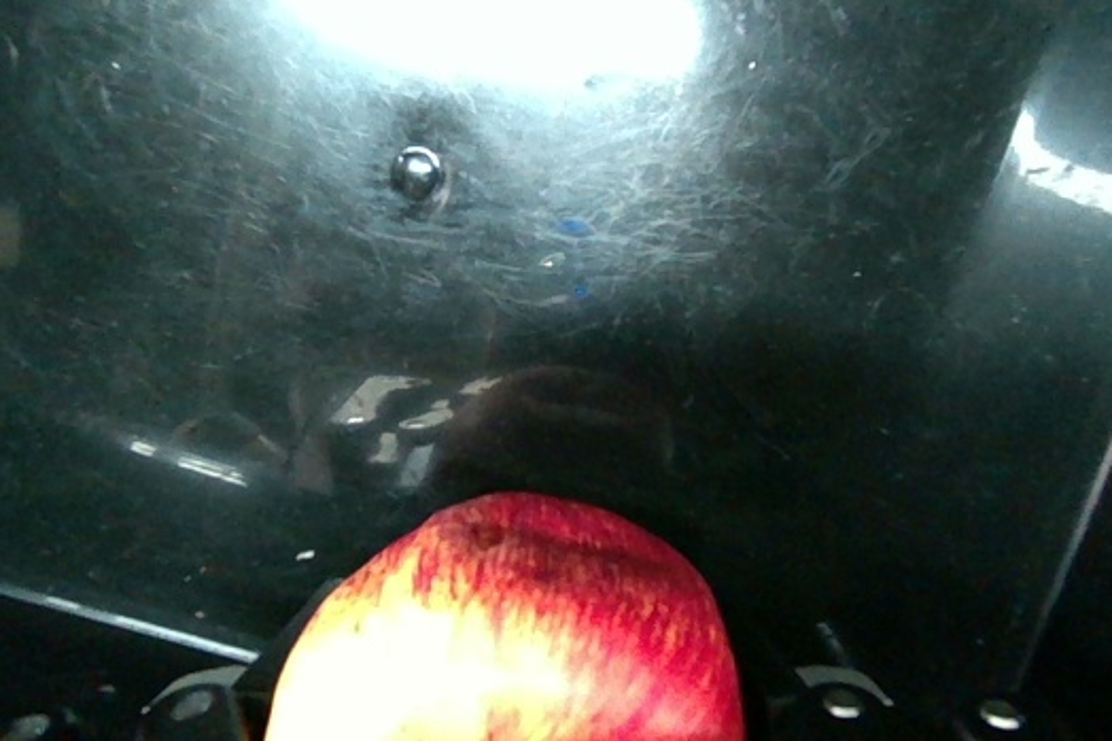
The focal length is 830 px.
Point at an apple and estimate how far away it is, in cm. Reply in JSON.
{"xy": [514, 652], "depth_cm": 10.3}
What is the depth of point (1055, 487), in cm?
16.5
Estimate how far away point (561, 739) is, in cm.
9.9
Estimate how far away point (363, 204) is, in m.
0.159
